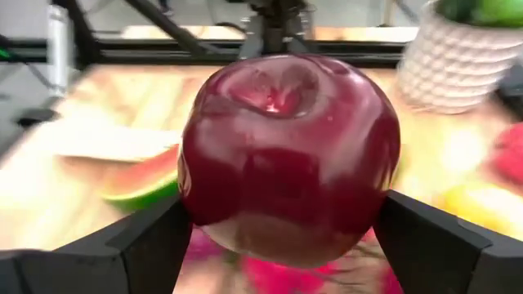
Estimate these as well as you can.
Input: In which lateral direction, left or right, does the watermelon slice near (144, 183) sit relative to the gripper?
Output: Going by the photo, left.
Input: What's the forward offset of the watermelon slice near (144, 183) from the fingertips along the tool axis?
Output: That'd be 14.8 cm.
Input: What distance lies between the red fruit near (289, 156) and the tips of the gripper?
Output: About 4.2 cm straight-line.
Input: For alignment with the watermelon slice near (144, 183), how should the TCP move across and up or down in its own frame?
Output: Move 13.0 cm left and 7.4 cm down.
